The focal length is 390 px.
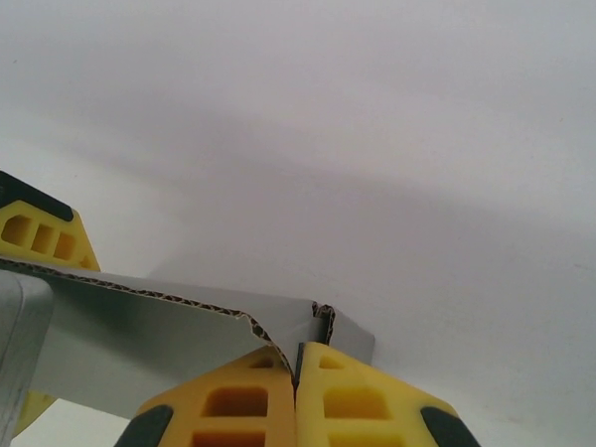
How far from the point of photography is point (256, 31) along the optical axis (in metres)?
0.31

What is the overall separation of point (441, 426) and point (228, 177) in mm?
226

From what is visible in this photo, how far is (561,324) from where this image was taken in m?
0.18

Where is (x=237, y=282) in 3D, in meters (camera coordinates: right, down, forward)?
(-0.036, 0.036, 0.234)

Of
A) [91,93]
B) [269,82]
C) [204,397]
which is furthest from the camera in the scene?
[91,93]

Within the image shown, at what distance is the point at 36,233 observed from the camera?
0.15 m

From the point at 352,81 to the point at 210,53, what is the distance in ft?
0.42

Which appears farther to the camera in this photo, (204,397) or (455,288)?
(455,288)

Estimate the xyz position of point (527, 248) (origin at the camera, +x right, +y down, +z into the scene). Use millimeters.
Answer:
(118, 13, 197)

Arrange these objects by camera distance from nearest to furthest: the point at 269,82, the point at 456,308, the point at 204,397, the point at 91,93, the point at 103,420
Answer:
1. the point at 204,397
2. the point at 456,308
3. the point at 103,420
4. the point at 269,82
5. the point at 91,93

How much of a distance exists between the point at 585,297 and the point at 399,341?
0.09 meters

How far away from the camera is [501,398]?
0.581 ft

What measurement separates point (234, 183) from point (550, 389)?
206mm

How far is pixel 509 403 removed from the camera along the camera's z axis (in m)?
0.17

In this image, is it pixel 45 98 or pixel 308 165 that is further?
pixel 45 98

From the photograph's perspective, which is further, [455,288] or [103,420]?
[103,420]

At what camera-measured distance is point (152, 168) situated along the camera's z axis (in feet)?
0.94

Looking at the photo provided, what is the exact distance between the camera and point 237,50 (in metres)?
0.31

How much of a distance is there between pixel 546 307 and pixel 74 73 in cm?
41.3

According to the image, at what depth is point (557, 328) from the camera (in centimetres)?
18.1

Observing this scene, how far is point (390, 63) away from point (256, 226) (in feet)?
0.47

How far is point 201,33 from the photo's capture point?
1.081 feet

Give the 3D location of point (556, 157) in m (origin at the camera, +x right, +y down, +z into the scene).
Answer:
(0.142, -0.036, 0.210)
